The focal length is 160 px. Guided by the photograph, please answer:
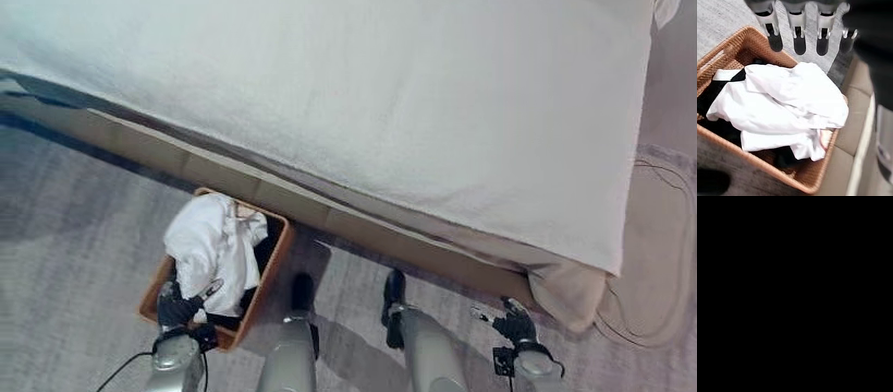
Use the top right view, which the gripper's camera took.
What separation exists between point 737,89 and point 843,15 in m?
0.392

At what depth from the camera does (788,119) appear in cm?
41.1

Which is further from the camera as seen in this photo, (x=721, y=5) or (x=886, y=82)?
(x=721, y=5)

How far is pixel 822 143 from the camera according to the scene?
451 millimetres

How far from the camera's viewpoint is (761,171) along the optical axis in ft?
1.929

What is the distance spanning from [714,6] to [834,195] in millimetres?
872

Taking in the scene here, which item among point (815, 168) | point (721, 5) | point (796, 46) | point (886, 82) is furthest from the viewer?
point (721, 5)

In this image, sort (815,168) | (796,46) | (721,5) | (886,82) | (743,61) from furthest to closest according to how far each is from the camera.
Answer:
1. (721,5)
2. (743,61)
3. (815,168)
4. (796,46)
5. (886,82)

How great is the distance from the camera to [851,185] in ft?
1.323

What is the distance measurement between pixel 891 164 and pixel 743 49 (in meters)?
0.559

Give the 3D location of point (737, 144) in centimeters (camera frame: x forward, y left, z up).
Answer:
(43.8, 14.6, -12.2)

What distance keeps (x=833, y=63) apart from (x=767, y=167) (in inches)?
28.08

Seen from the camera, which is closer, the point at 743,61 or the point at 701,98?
the point at 701,98

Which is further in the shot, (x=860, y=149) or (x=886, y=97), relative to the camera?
(x=860, y=149)

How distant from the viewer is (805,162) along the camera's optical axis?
0.485m

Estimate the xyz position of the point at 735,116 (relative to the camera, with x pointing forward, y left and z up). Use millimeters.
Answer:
(396, 137, -45)

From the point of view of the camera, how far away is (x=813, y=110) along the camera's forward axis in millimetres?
428

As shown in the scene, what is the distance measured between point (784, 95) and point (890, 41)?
0.360m

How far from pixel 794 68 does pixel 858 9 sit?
0.405 m

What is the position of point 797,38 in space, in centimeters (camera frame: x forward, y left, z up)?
(17.0, -0.4, 6.3)

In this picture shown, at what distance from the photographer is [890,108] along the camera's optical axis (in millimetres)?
81

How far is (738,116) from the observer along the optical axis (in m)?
0.396

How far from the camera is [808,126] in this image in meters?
0.430
